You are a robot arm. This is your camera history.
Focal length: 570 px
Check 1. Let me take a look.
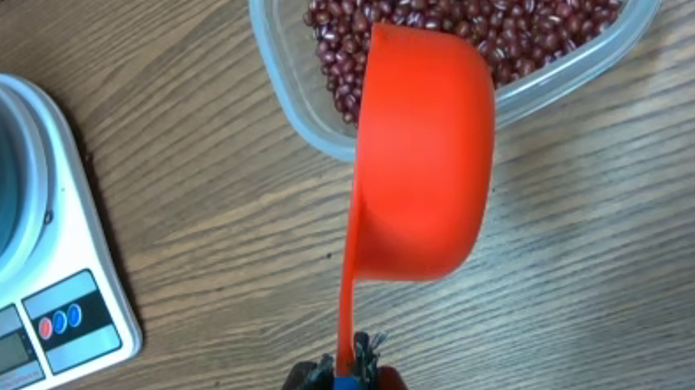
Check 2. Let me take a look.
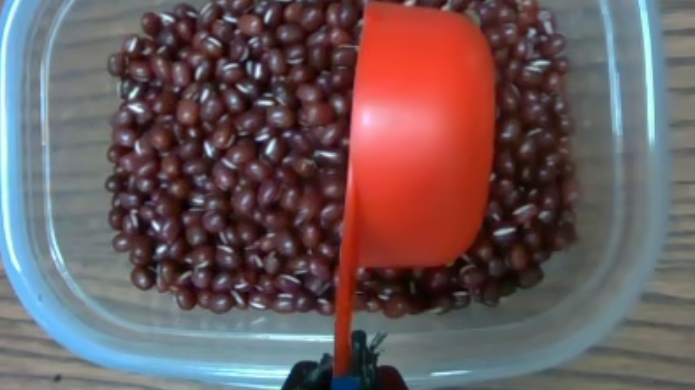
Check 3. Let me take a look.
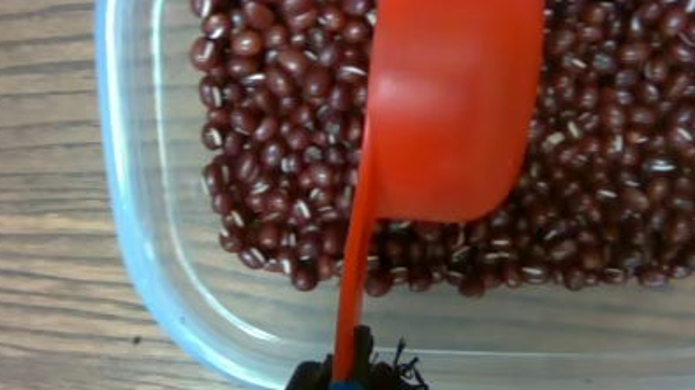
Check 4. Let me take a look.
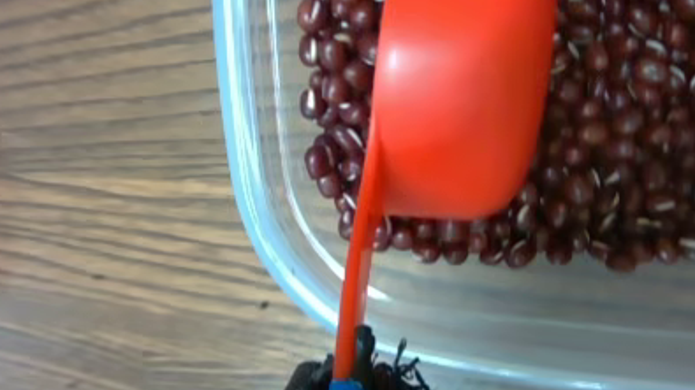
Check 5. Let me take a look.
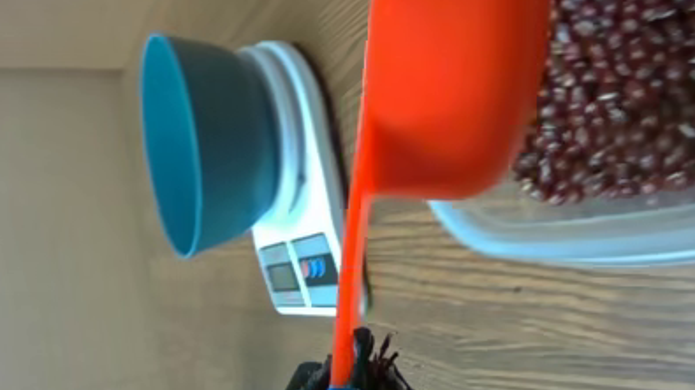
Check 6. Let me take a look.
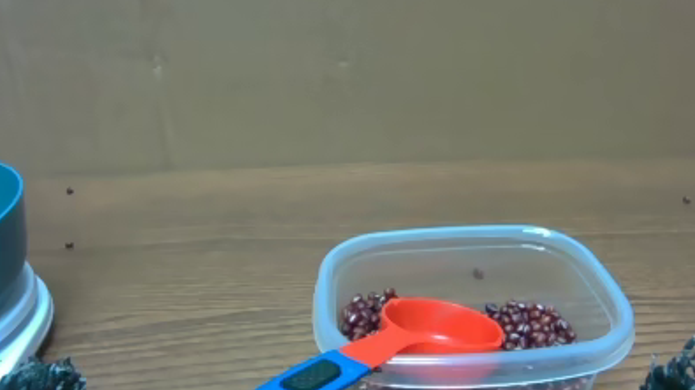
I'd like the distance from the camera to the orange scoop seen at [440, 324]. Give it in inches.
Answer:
12.6 in
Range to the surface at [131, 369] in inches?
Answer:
14.1 in
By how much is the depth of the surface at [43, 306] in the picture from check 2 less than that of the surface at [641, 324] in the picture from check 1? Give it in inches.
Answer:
4.7 in
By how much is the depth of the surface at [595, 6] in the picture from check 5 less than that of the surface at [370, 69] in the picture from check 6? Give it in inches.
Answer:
16.1 in
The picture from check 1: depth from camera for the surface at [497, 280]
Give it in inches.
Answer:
11.2 in
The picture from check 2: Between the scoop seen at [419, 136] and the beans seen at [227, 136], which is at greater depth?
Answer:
The beans
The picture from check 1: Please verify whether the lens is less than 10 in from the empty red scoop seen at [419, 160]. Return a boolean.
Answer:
True
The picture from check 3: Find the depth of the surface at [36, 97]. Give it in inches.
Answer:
7.6 in
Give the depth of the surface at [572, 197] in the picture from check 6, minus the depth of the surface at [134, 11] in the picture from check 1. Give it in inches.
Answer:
6.7 in
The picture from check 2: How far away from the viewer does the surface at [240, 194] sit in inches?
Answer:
6.3 in
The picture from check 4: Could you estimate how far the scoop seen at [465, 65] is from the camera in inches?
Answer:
3.6 in
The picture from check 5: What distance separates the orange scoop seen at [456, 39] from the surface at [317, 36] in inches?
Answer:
13.6 in
